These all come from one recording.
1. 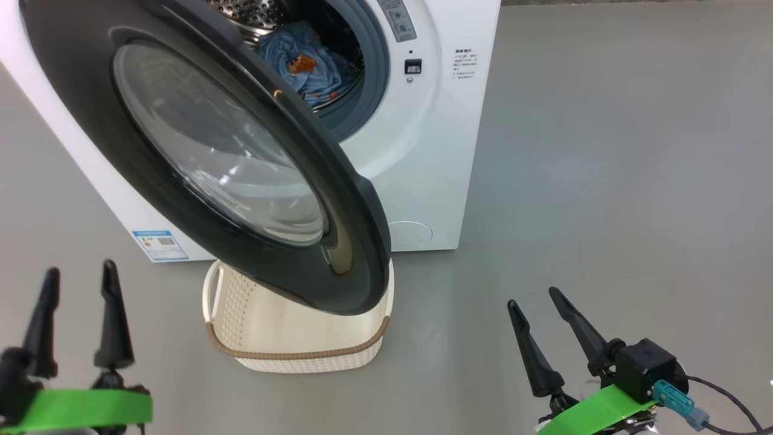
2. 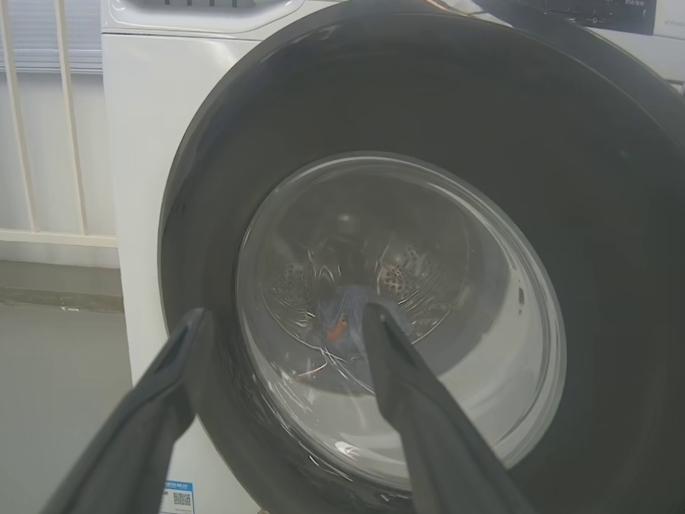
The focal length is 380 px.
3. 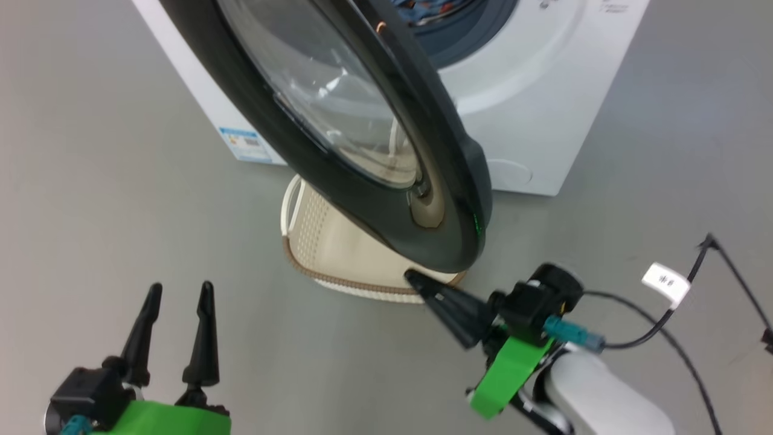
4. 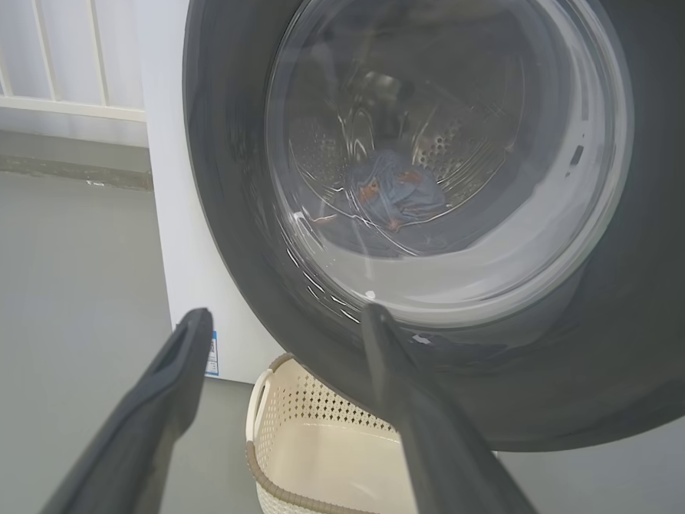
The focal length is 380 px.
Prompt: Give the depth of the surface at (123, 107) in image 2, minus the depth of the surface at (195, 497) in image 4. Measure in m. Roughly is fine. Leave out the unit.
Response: -0.13

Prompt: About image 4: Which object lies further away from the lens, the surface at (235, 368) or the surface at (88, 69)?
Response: surface at (88, 69)

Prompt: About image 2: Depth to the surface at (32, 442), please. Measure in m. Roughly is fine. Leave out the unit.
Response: 0.66

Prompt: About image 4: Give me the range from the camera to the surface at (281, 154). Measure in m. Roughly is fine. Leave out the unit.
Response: 0.43

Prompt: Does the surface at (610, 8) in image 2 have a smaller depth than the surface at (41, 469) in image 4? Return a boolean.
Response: true

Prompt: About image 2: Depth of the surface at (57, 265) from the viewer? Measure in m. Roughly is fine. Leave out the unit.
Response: 1.17

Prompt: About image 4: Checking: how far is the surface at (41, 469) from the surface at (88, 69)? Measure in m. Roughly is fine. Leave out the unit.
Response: 1.03

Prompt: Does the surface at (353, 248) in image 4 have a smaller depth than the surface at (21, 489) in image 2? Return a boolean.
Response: true

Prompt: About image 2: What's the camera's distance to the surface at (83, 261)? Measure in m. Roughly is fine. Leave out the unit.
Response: 1.17

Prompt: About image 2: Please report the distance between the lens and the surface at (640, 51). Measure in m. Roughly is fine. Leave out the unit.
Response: 0.36

